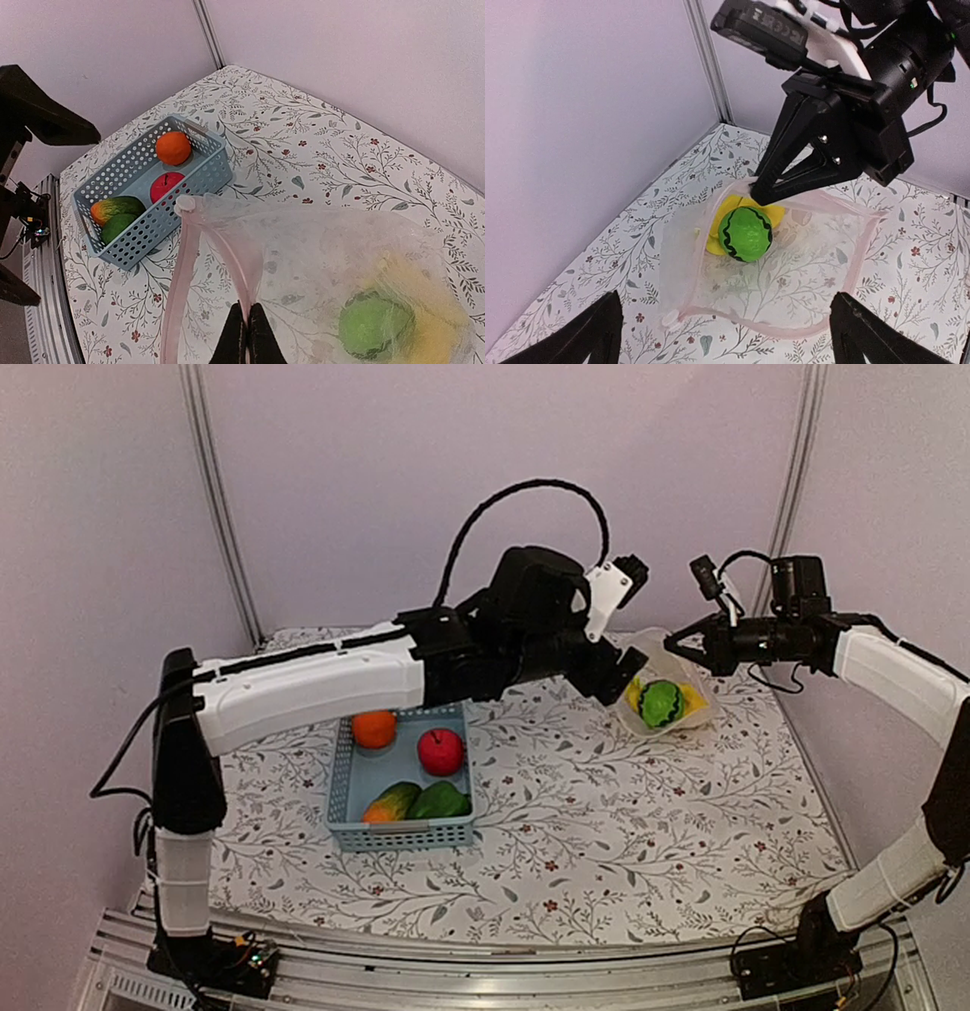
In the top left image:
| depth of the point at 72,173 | 0.67 metres |
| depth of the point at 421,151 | 0.42 metres |
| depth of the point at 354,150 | 0.46 metres |
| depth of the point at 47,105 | 0.11 metres |
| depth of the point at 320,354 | 0.26 metres |
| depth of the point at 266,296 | 0.33 metres |
